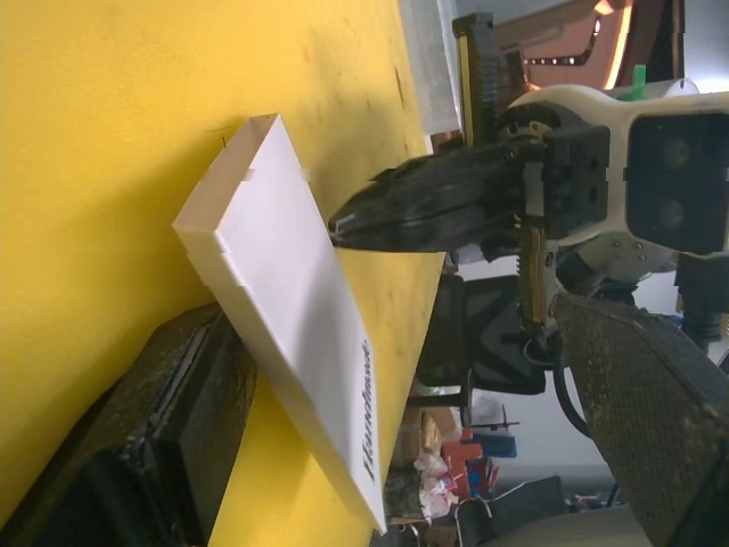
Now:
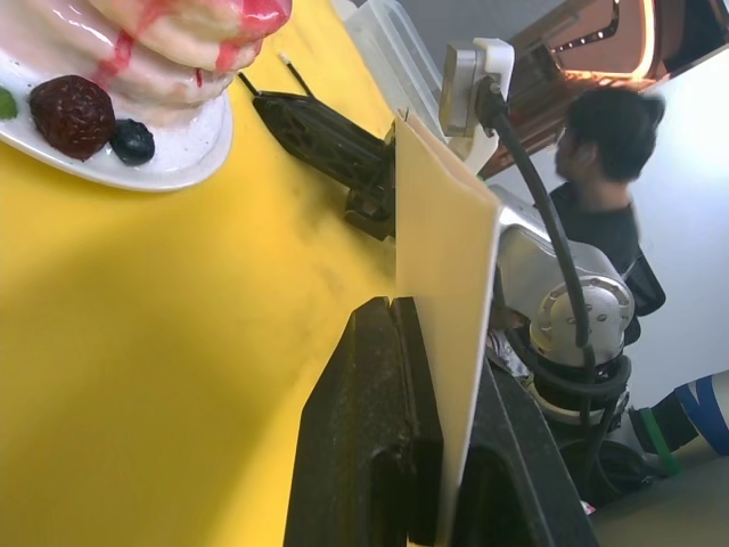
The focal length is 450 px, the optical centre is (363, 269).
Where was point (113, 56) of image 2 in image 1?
out of view
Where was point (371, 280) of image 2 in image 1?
hidden
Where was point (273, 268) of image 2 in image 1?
hidden
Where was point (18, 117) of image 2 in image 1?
out of view
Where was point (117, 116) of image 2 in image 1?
out of view
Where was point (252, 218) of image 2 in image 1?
[248, 56]
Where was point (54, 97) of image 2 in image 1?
out of view
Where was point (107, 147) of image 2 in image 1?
out of view
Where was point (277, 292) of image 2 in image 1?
hidden
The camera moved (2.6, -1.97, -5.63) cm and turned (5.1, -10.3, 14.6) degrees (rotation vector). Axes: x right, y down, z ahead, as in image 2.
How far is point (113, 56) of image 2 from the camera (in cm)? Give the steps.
Match in image 1: out of view, so can't triangulate
Estimated depth ~ 11.9 cm
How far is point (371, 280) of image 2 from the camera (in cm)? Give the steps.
Match in image 1: hidden, so can't triangulate
Estimated depth ~ 26.2 cm
